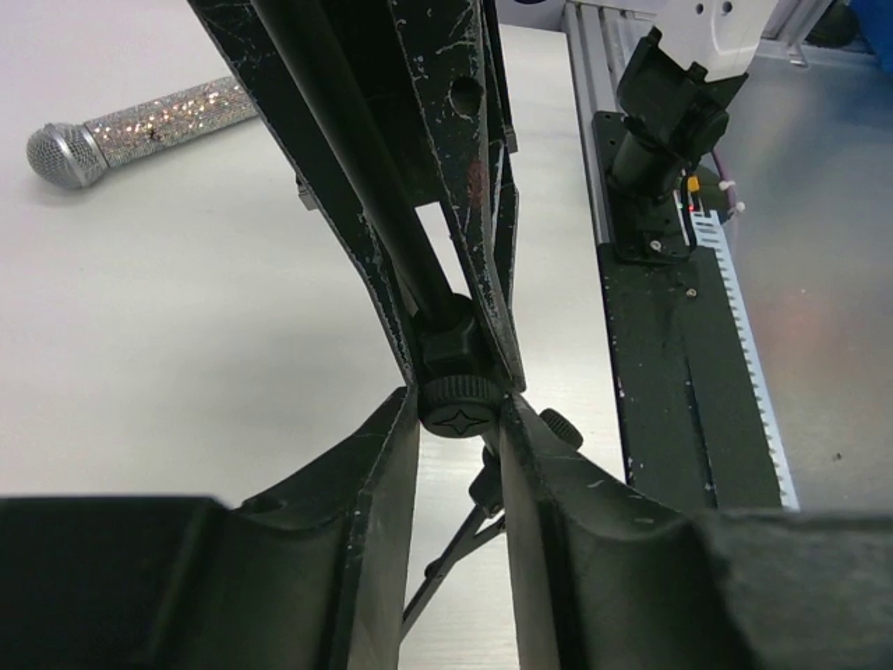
Q: lateral delta fingertips to the mic at [70, 154]
Use mm.
A: That's 303 millimetres to the left.
Q: Determine the axial distance between the fingertips and the mic at [70, 154]. Use mm.
A: About 295 millimetres along the axis.
